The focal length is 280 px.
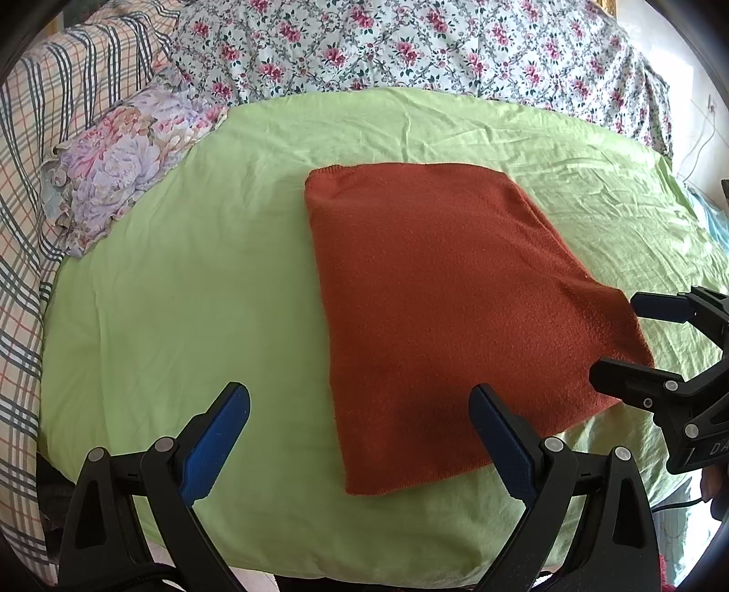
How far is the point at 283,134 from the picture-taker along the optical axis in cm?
41.7

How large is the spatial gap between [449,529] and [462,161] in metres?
0.436

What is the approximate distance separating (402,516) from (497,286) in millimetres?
163

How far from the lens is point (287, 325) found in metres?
0.213

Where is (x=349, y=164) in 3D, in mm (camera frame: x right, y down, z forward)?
(-13, -199, 360)

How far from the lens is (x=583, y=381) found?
0.134 metres

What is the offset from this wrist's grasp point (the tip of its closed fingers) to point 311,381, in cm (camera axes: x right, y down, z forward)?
(-3.2, 1.7, 5.5)

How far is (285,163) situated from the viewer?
1.223 feet

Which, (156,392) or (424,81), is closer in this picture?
(156,392)

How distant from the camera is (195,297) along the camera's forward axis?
23.6cm

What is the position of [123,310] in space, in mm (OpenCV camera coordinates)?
(-259, 5, 229)

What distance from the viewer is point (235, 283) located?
0.243 m

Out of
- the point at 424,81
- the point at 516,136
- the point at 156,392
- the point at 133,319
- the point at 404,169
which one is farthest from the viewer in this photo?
the point at 424,81

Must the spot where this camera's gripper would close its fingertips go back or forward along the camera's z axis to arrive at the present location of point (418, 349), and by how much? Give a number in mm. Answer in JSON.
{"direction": "forward", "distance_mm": 25}

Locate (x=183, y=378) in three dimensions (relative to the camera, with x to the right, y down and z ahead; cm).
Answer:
(-14.0, 5.8, 18.8)

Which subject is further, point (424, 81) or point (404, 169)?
point (424, 81)

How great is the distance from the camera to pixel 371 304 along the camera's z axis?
173 millimetres

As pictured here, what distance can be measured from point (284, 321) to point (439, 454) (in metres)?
0.148

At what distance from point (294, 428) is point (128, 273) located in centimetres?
28.9

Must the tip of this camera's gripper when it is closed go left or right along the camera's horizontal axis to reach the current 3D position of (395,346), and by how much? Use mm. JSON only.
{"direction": "right", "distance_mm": 21}

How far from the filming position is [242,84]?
0.450m

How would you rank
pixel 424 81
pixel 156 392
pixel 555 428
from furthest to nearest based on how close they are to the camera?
pixel 424 81 > pixel 156 392 > pixel 555 428

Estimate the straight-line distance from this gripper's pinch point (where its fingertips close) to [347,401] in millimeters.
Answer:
27

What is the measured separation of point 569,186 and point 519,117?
0.225 m

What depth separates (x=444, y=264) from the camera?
7.55 inches

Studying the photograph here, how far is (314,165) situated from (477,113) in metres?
0.349
